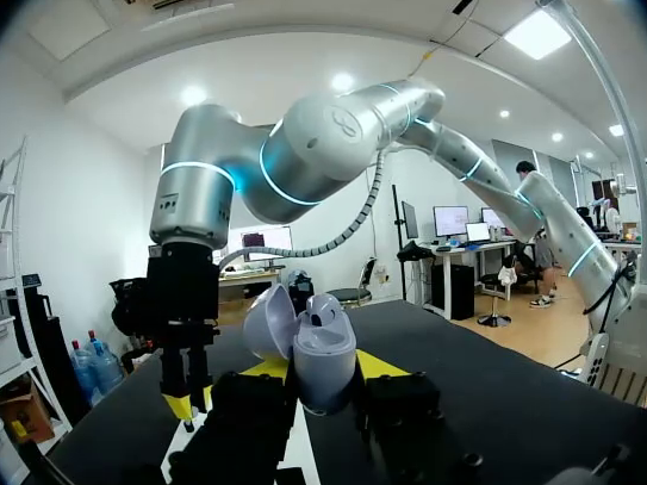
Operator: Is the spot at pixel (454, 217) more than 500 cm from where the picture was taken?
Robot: No.
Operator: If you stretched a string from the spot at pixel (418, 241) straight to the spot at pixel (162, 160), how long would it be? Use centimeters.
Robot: Approx. 338.3 cm.
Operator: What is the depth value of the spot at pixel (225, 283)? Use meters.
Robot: Approx. 2.109 m.
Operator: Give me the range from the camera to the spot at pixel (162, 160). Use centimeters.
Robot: Approx. 261.9 cm.
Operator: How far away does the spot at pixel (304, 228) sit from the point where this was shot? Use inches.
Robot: Approx. 113.7 in.
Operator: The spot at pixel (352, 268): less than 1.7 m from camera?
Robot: No.
